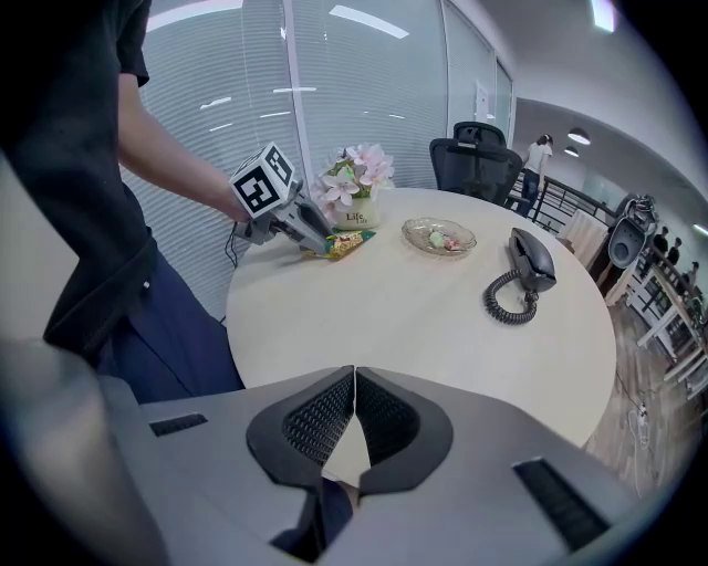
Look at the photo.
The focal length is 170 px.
Of point 352,169 and point 274,367, the one sitting further away is point 352,169.
Of point 237,339 and point 257,266, the one sitting further away is point 257,266.
Of point 472,327 and point 360,242, the one sitting further away is point 360,242.
In this image, the depth of point 408,158 is roughly 87.2 centimeters.
In the real scene, point 274,367 and point 257,266 are separated by 23.9 centimeters, point to point.
